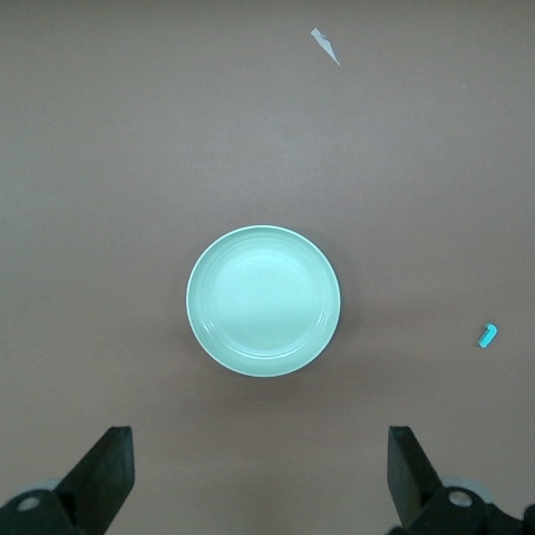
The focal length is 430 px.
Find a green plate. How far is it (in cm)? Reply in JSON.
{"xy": [264, 290], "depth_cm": 57.2}
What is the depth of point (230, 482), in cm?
60.8
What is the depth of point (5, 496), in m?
0.614
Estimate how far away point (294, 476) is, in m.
0.607
